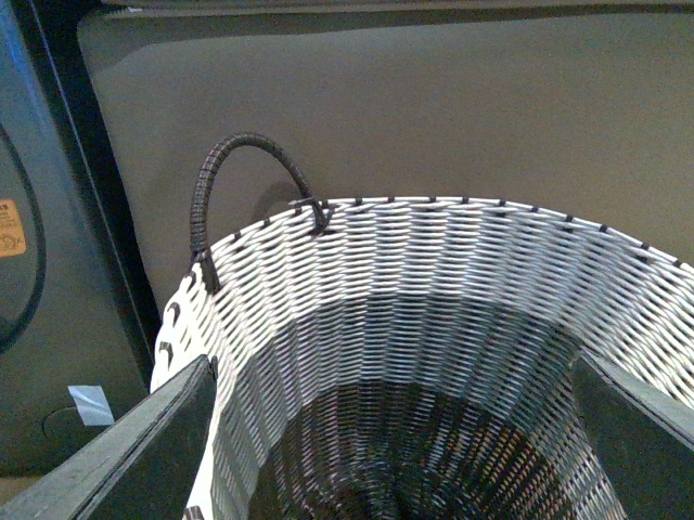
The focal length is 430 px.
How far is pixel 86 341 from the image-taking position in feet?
1.199

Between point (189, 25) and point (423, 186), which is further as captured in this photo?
point (423, 186)

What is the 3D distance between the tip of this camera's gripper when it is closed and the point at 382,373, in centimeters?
36.2

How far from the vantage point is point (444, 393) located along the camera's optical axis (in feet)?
1.516

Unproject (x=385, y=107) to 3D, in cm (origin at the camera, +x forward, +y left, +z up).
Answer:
(27.7, -2.5, 10.1)

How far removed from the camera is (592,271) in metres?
0.358

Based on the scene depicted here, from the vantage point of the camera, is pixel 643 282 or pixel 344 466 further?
pixel 344 466

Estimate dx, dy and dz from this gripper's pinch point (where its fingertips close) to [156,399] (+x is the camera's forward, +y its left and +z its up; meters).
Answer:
(-0.020, 0.044, -0.003)

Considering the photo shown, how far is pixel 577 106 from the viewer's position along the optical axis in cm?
27.2

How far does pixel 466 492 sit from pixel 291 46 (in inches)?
19.02

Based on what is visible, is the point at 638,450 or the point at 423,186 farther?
the point at 423,186

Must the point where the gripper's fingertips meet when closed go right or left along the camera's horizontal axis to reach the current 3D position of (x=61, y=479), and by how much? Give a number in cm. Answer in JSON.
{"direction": "left", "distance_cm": 4.8}

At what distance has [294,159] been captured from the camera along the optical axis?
30.1 cm

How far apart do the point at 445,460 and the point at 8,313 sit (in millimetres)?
464

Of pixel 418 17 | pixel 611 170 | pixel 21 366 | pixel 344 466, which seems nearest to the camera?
pixel 418 17

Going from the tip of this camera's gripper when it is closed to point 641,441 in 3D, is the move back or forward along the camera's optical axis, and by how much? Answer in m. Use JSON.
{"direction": "back", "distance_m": 0.022}

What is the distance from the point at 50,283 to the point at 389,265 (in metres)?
0.273

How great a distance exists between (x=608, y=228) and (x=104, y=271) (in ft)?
1.267

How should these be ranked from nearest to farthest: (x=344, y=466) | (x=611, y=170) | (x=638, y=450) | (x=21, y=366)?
1. (x=638, y=450)
2. (x=611, y=170)
3. (x=21, y=366)
4. (x=344, y=466)

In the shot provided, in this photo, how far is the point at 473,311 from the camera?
40.1 centimetres

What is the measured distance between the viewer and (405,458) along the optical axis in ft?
1.688

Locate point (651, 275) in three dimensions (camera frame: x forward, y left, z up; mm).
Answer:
(328, -233, -8)

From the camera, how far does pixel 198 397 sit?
0.295 feet

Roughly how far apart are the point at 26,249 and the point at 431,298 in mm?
329

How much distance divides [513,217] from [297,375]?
0.799 ft

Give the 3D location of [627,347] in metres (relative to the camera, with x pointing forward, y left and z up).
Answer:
(0.357, -0.233, -0.068)

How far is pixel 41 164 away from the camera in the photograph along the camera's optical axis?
0.286m
